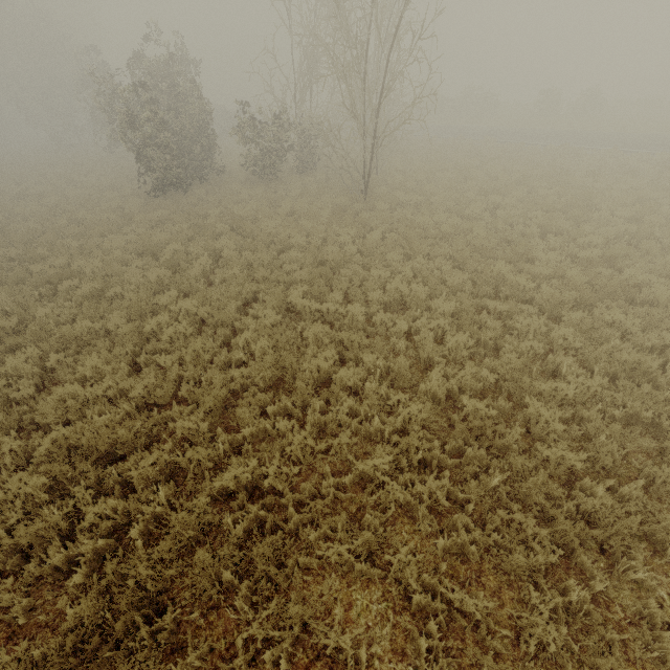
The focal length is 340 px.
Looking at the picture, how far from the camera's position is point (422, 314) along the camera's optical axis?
328 inches

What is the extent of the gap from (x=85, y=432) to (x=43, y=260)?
9.88 m

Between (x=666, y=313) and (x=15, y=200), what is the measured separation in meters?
28.5

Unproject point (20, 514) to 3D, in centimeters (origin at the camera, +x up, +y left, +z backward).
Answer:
(-238, 417, -445)

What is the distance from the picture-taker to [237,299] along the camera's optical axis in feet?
29.0

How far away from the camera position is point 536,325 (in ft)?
22.5

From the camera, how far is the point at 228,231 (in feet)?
39.1

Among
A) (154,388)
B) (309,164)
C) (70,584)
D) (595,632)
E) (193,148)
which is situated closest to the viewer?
(595,632)

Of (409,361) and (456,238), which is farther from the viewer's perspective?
(456,238)

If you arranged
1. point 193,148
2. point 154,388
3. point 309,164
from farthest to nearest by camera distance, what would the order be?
point 309,164 > point 193,148 > point 154,388

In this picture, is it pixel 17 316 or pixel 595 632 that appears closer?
pixel 595 632

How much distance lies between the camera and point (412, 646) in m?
3.48

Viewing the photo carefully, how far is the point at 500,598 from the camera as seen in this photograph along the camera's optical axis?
3.77 meters

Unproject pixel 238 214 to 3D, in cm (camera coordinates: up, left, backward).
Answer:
(501, 402, -1389)

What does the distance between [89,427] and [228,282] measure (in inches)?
198

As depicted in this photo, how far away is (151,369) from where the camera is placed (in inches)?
276

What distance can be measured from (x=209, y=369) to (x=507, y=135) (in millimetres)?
30892

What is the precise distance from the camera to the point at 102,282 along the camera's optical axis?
31.1 feet

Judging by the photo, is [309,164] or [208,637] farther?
[309,164]

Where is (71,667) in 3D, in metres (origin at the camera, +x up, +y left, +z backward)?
(-3.16, 2.51, -3.19)

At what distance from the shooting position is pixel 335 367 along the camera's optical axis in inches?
255
